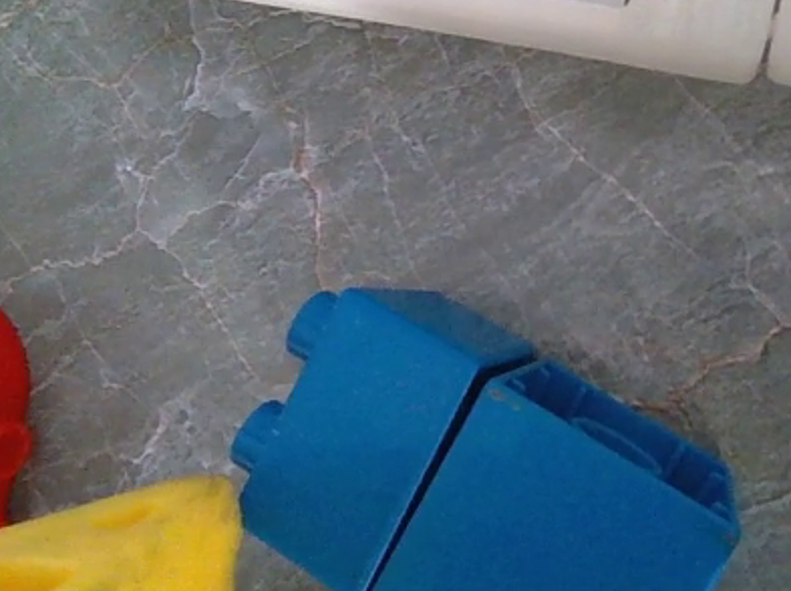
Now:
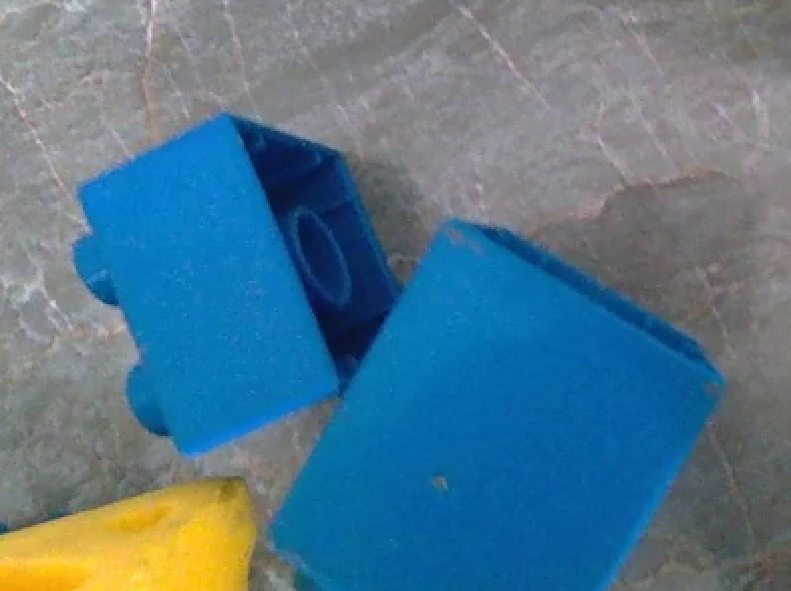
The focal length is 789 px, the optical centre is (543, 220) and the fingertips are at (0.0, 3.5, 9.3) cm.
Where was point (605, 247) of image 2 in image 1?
[768, 388]
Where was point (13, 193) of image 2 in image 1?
[205, 380]
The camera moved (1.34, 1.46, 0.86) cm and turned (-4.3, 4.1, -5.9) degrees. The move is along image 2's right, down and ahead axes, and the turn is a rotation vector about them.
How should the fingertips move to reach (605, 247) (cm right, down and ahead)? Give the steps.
Match in image 1: (768, 388)
Lens distortion: small
Without the rotation = (768, 388) rotated by (4.3, -4.1, 5.9) degrees = (691, 343)
Shift in y = 343 - 247 = 96 px
Pixels from centre = 343 - 220 = 123 px
Depth = (focal length · move down - pixels from centre · move ahead) / shift = (789 · 1.46 - 123 · 0.86) / 96 = (1151.94 - 105.78) / 96 = 1046.16 / 96 = 10.9 cm
Right of the camera = (x - centre x) · depth / focal length = (605 - 543) · 10.9 / 789 = 0.9 cm
Down from the camera = (y - centre y) · depth / focal length = (247 - 220) · 10.9 / 789 = 0.4 cm
Offset = (right, down, depth) - fingertips = (0.9, 0.4, 10.9) - (0.0, 3.5, 9.3) = (0.9, -3.1, 1.6) cm
If I closed now, would that point be between the fingertips? no
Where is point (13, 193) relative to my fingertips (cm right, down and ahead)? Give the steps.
Match in image 1: (205, 380)
Lens distortion: small
Without the rotation = (205, 380) rotated by (4.3, -4.1, 5.9) degrees = (128, 285)
Shift in x = 128 - 13 = 115 px
Pixels from centre = 128 - 543 = -415 px
Depth = (focal length · move right - pixels from centre · move ahead) / shift = (789 · 1.34 - (-415) · 0.86) / 115 = (1057.26 - (-356.9)) / 115 = 1414.16 / 115 = 12.3 cm
Right of the camera = (x - centre x) · depth / focal length = (13 - 543) · 12.3 / 789 = -8.3 cm
Down from the camera = (y - centre y) · depth / focal length = (193 - 220) · 12.3 / 789 = -0.4 cm
Offset = (right, down, depth) - fingertips = (-8.3, -0.4, 12.3) - (0.0, 3.5, 9.3) = (-8.3, -3.9, 3.0) cm
If I closed now, would that point be between the fingertips? no
